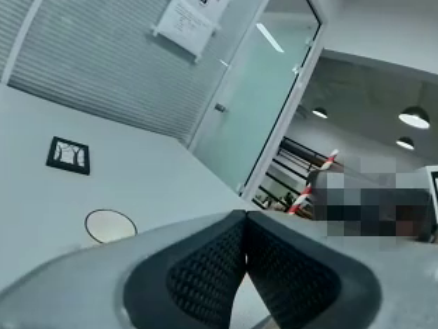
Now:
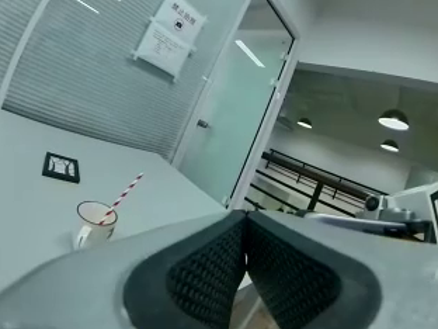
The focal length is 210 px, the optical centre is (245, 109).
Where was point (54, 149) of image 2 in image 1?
[62, 133]
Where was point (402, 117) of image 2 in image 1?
[423, 115]
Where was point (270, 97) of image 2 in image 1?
[292, 84]
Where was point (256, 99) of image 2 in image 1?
[277, 85]
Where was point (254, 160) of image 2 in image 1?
[272, 149]
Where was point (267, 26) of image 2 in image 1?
[294, 9]
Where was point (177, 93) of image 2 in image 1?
[197, 74]
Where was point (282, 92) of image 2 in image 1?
[305, 79]
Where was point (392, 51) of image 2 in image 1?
[423, 45]
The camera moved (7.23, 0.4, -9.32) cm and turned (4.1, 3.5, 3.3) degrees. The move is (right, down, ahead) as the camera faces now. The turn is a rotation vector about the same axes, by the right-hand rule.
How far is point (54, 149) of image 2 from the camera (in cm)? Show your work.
Same point in image 1: (62, 133)
Lens distortion: too large to triangulate
Depth ≈ 60.7 cm
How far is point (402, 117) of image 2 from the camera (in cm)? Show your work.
Same point in image 1: (423, 115)
Lens distortion: too large to triangulate
Depth ≈ 303.8 cm
